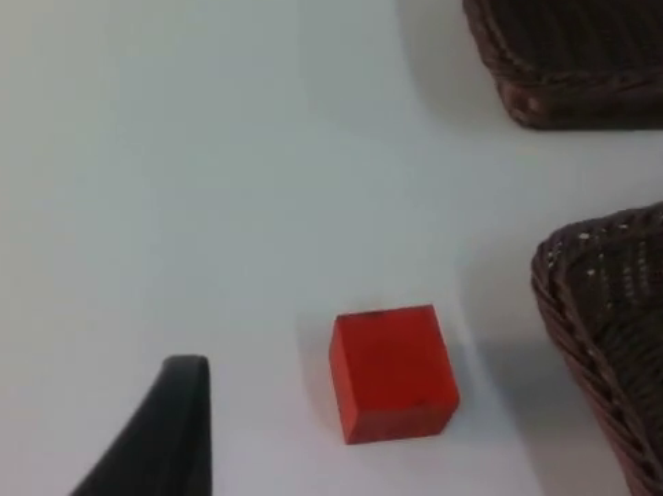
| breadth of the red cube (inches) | 2 |
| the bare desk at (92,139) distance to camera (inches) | 21 |
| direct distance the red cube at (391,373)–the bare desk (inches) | 10 |
